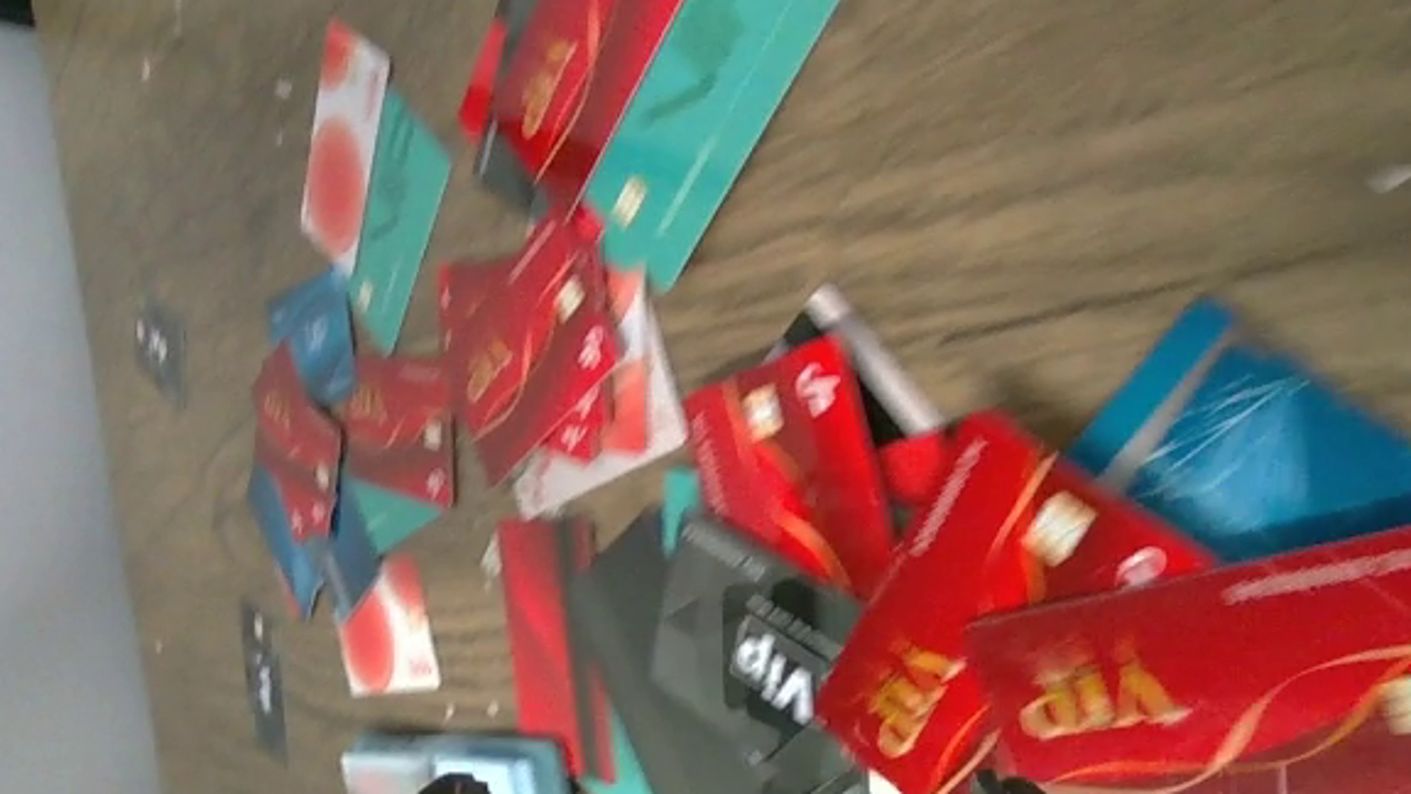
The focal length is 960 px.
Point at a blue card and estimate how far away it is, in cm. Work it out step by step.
Position in the image: (1221, 437)
Opposite edges: (1263, 554), (1359, 408)
Size in the image = sqrt((1359 - 1263)**2 + (554 - 408)**2) = 175 px
True size ~ 2.8 cm
Depth = focal length * true size / size in the image = 960 * 2.8 / 175 = 15.4 cm
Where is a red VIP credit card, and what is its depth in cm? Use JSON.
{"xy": [1297, 702], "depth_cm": 15.6}
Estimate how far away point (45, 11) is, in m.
0.65
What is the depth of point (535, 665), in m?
0.33
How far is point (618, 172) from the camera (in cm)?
26.3
